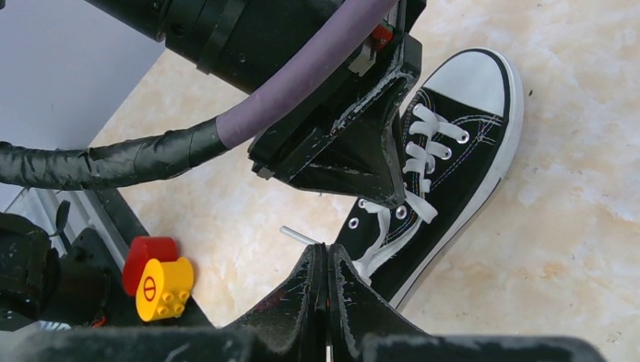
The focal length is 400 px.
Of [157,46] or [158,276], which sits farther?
[157,46]

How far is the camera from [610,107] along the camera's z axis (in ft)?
0.900

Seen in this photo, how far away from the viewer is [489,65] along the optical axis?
0.957 ft

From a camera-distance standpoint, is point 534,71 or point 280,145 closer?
point 280,145

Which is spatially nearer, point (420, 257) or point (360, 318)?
point (360, 318)

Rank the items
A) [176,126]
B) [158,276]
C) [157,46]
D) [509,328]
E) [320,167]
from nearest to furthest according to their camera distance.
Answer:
[320,167]
[509,328]
[158,276]
[176,126]
[157,46]

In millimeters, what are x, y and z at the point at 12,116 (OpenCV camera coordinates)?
(-439, -92, 589)

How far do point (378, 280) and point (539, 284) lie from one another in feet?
0.344

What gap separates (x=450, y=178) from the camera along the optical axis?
282 mm

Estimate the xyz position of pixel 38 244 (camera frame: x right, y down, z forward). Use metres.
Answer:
(-0.255, 0.058, 0.368)

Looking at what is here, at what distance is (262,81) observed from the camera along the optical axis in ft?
0.580

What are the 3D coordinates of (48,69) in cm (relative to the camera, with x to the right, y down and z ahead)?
(-38.7, -15.9, 58.9)

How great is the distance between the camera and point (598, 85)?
28.5 cm

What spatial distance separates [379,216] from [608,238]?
14.6 centimetres

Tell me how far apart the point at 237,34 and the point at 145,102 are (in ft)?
1.542

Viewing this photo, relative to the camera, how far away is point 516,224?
0.893ft

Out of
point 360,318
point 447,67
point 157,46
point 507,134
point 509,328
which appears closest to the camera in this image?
point 360,318

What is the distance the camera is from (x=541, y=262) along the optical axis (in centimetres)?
25.5

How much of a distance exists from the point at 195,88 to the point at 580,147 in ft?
1.456

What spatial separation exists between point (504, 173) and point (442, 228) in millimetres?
63

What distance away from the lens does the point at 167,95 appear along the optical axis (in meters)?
0.560

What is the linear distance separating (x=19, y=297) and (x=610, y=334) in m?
0.443

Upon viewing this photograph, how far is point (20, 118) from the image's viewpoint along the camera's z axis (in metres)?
0.596
